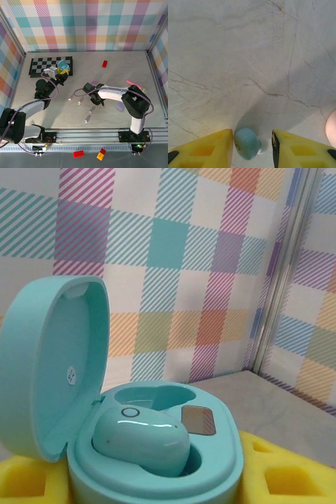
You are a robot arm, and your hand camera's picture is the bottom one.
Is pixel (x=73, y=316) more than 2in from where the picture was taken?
Yes.
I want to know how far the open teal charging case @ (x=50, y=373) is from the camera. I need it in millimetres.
Around 74mm.
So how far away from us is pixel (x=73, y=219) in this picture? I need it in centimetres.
Around 47.6cm.
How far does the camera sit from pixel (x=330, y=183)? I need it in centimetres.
Around 76.5cm.
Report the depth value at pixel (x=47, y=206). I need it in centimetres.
Around 44.6cm.
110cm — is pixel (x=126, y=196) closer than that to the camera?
Yes.
